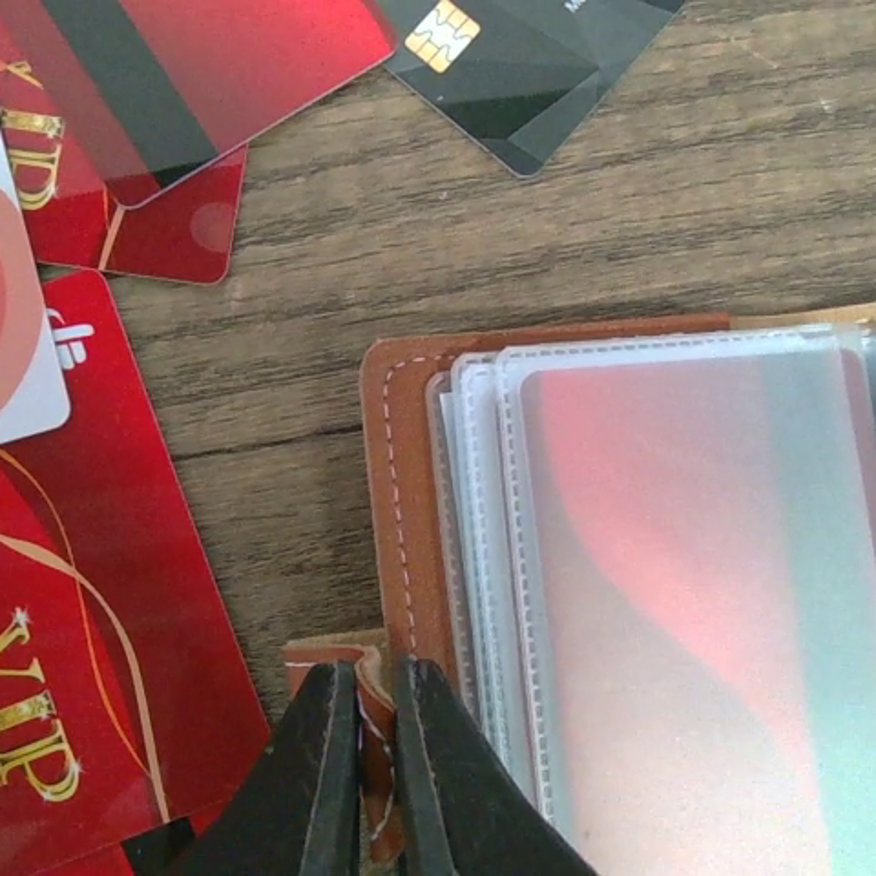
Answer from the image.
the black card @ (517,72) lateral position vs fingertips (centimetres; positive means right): 2.4
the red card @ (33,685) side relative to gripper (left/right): left
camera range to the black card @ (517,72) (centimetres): 11.9
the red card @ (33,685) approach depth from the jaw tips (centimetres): 1.2
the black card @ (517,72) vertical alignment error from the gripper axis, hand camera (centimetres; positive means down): -7.8
